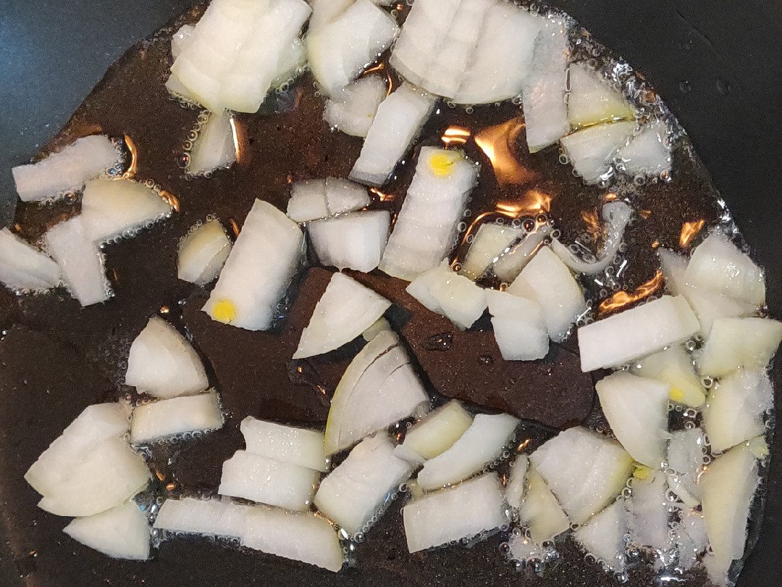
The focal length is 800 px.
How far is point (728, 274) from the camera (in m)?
0.153
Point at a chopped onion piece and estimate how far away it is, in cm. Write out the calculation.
Position in the image: (547, 87)
Edge pixels: (539, 149), (554, 18)
Size in pixels = sqrt((554 - 539)^2 + (149 - 18)^2) = 132 px
Actual size ≈ 2.6 cm
Distance = focal length * actual size / size in pixels = 800 * 2.6 / 132 = 15.8 cm
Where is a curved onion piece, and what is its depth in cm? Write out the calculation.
Position in the image: (114, 532)
Edge pixels: (64, 527), (149, 537)
Size in pixels = sqrt((149 - 64)^2 + (537 - 527)^2) = 86 px
Actual size ≈ 1.7 cm
Distance = focal length * actual size / size in pixels = 800 * 1.7 / 86 = 15.8 cm
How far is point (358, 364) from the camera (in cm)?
15.4
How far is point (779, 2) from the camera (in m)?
0.140
